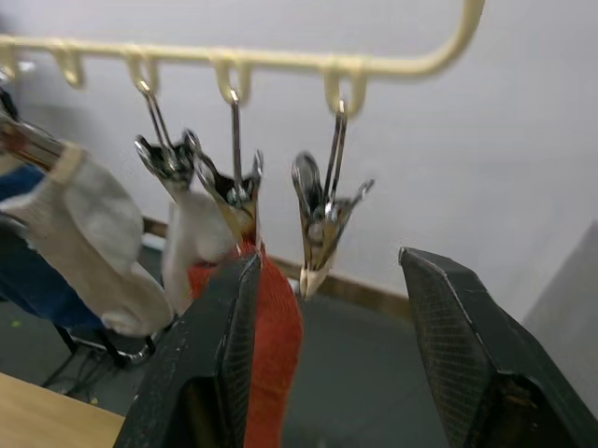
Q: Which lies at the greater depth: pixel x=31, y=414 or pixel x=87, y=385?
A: pixel x=87, y=385
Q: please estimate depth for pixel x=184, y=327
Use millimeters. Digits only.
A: 68
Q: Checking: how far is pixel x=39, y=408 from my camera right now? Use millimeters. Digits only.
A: 287
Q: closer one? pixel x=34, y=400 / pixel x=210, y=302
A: pixel x=210, y=302
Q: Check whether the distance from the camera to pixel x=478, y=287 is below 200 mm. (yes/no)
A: yes
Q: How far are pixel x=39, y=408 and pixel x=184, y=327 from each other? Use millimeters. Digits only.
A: 317
